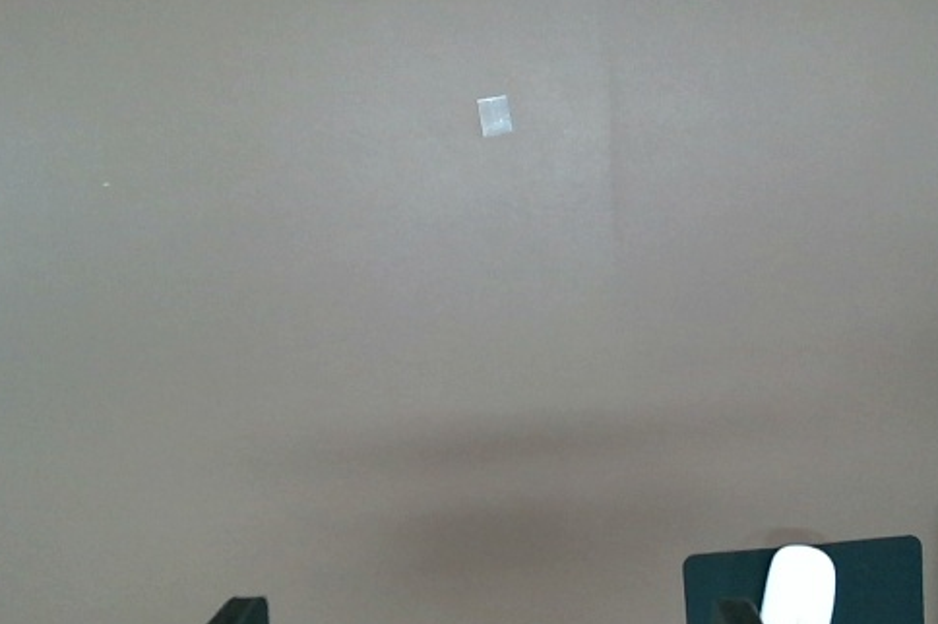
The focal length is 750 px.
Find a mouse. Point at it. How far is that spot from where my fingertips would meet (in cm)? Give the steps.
Where the fingertips would meet: pixel (491, 616), depth ~ 16.4 cm
Mouse: pixel (797, 603), depth ~ 64.2 cm
Ahead = object depth - fingertip depth = 64.2 - 16.4 = 47.8 cm
Right of the fingertips ~ 23.2 cm
Down from the fingertips ~ 17.1 cm
Straight-line distance = sqrt(ahead**2 + right**2 + down**2) = sqrt(47.8**2 + 23.2**2 + 17.1**2) = 55.8 cm
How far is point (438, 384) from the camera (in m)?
0.631
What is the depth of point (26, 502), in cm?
64.4
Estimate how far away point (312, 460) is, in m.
0.638
